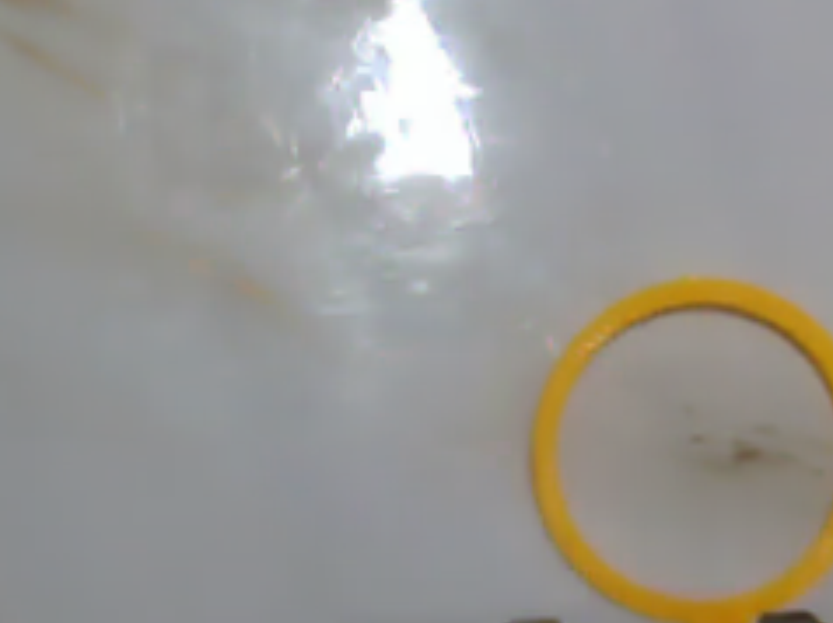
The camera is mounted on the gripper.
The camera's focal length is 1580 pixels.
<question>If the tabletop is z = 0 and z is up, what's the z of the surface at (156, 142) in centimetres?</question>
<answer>0.0</answer>
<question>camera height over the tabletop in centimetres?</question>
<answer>28.0</answer>
